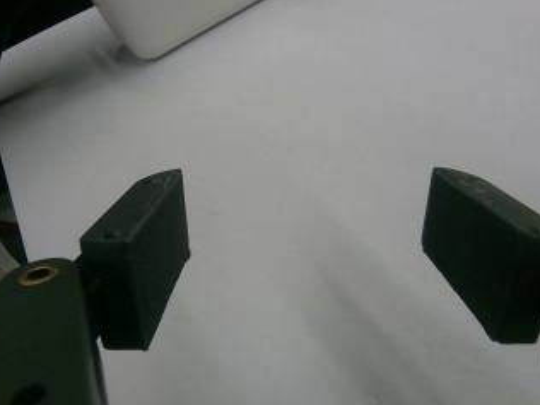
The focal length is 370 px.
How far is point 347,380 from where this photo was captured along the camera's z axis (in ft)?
0.459

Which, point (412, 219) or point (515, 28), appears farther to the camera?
point (515, 28)

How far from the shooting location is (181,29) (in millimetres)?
343

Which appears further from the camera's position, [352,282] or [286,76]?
[286,76]

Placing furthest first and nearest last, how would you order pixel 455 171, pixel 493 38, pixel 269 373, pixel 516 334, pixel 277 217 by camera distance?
pixel 493 38, pixel 277 217, pixel 269 373, pixel 455 171, pixel 516 334

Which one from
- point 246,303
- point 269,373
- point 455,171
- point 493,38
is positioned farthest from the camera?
point 493,38

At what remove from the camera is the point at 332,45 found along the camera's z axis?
0.963ft

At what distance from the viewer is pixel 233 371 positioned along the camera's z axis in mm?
153

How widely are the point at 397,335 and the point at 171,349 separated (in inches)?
3.85

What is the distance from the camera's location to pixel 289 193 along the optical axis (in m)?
0.206

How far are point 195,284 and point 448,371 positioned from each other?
11.7 centimetres

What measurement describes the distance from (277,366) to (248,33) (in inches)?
11.66

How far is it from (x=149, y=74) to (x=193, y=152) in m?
0.135

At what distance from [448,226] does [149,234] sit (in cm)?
7.4

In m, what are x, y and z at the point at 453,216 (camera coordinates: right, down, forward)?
(0.047, 0.003, 0.093)

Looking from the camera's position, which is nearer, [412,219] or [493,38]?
[412,219]

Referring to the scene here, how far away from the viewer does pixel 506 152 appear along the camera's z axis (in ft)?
0.612

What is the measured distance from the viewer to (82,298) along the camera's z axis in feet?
0.212

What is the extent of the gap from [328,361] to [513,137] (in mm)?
150

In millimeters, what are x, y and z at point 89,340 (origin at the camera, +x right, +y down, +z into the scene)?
(-27, 21, 57)

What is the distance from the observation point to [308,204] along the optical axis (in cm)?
19.8

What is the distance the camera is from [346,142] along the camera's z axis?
0.724ft

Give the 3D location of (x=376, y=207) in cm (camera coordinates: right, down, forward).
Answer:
(5.4, 0.3, 18.6)
